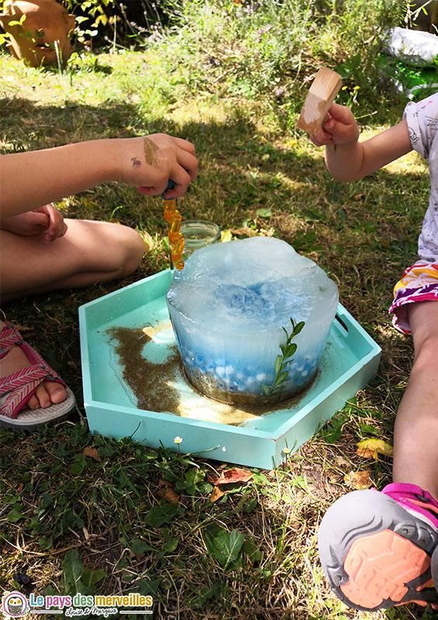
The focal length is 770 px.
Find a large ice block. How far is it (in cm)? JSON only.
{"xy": [250, 319], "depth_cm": 92.0}
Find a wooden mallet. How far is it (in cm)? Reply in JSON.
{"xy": [319, 100], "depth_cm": 90.5}
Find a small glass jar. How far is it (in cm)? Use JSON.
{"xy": [198, 235], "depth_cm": 123.3}
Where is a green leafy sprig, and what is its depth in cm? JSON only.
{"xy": [284, 359], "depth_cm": 91.5}
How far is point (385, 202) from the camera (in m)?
1.475
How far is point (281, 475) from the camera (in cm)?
90.7
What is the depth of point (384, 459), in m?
0.930
